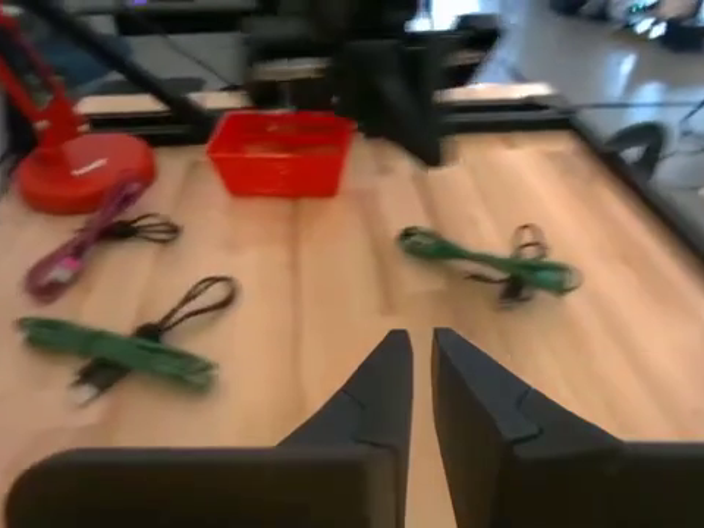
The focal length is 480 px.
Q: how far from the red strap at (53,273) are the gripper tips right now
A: about 41.5 centimetres
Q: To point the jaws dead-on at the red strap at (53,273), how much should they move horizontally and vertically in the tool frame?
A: 29.0 centimetres to the left, 9.3 centimetres down
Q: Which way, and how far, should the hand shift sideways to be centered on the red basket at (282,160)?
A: 11.0 centimetres to the left
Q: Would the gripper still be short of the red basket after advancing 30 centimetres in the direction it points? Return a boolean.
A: true
